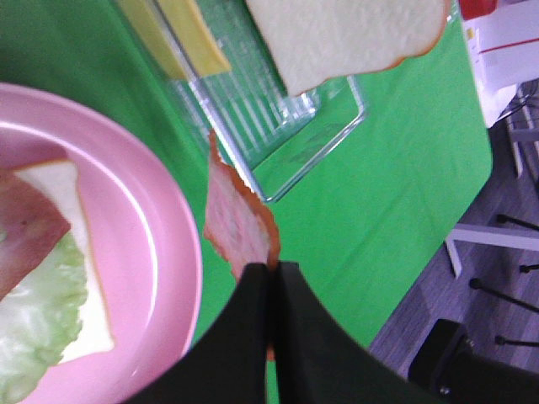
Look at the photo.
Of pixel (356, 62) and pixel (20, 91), pixel (20, 91) is lower.
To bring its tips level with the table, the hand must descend sixteen centimetres.
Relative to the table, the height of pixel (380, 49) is nine centimetres.
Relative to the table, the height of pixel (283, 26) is three centimetres.
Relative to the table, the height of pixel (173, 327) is two centimetres.
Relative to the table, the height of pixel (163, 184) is three centimetres.
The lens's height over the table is twenty-five centimetres.
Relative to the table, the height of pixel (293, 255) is zero centimetres.
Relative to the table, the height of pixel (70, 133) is two centimetres.
